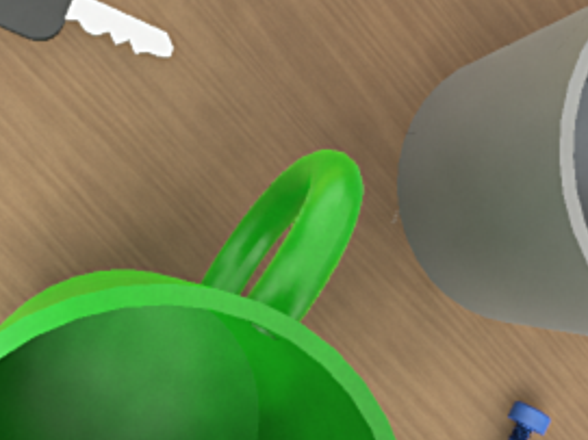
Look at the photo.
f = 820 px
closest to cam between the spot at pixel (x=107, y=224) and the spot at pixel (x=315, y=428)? spot at pixel (x=315, y=428)
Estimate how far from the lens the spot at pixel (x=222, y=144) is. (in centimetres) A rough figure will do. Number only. 22
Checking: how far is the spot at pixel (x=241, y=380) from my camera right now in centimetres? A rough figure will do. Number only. 22
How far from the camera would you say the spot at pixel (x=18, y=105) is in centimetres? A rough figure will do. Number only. 21
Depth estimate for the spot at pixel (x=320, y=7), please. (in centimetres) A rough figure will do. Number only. 23
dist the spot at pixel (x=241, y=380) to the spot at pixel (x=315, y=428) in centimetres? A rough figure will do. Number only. 6
